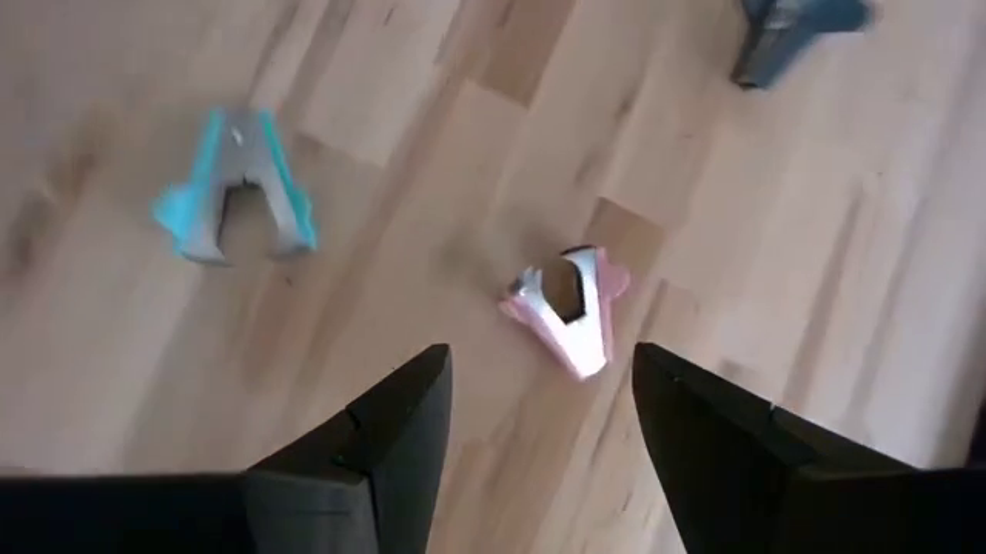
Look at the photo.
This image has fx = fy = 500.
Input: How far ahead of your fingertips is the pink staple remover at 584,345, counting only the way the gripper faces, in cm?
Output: 9.5 cm
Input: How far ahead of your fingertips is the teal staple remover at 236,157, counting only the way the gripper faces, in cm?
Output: 8.9 cm
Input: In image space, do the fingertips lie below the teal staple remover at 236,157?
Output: yes
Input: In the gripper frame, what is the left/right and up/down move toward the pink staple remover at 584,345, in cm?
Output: right 2.5 cm; down 4.7 cm
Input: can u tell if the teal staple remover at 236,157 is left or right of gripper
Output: left
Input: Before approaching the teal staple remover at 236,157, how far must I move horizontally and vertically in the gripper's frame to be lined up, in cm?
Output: left 10.8 cm; up 3.3 cm
